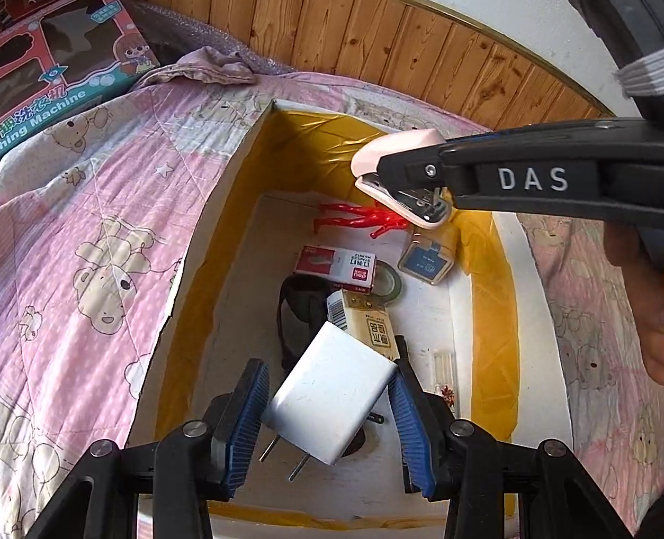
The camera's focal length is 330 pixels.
> Where in the image can you see a white plug adapter? If it isn't there, say missing.
(331, 399)
> For this photo, is the point at (282, 500) or the tape roll closer to the camera? If it isn't there, say missing.
The point at (282, 500) is closer.
> how far apart the pink bear-print quilt @ (52, 252) and the point at (520, 366)
In centimeters, please. If it isn't there, say missing.
Best guess: 43.9 centimeters.
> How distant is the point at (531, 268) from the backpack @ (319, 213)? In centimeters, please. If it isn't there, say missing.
missing
> Compute the depth of the point at (163, 155) in camera coordinates. In centimeters, please.
36.3 centimeters, roughly.
